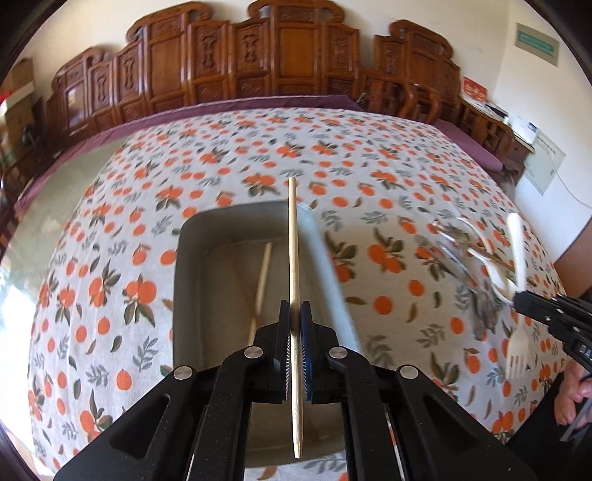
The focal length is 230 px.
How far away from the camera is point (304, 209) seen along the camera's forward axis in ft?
0.687

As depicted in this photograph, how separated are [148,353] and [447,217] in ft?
1.424

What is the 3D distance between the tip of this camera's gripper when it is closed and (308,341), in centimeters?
4.6

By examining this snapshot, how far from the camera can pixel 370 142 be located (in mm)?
434

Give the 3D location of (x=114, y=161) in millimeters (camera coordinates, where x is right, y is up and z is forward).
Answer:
(-429, 213, 379)

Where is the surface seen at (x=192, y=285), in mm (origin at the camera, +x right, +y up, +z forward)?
(-95, -31, 193)

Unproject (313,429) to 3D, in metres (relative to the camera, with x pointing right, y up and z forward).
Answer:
(0.014, -0.142, 0.141)

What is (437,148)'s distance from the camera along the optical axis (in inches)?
18.88

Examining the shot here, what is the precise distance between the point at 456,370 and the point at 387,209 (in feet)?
0.752

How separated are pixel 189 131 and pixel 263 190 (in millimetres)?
321

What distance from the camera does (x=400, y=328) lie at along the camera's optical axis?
0.197 meters

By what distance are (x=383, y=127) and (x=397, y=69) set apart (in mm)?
947

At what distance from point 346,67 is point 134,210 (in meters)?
1.267

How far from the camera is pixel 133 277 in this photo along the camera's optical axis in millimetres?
211

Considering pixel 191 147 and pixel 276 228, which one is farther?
pixel 191 147

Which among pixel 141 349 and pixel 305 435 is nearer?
pixel 305 435

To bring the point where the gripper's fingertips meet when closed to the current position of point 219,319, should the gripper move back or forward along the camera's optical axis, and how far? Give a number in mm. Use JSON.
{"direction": "forward", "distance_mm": 63}

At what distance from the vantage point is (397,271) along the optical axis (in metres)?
0.237

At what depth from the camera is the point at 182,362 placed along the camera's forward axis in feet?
0.427

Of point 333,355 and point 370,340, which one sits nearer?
point 333,355

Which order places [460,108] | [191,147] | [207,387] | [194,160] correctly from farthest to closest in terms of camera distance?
[460,108]
[191,147]
[194,160]
[207,387]

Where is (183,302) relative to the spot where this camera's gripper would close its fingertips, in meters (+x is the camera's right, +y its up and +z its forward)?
(-0.089, -0.005, 0.031)

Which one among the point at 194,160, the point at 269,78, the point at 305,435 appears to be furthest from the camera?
the point at 269,78

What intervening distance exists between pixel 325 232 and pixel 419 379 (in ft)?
0.710

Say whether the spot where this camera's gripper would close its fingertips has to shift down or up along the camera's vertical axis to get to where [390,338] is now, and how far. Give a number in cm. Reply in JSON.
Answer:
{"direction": "down", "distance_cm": 4.7}

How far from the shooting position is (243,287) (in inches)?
8.43

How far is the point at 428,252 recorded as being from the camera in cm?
25.7
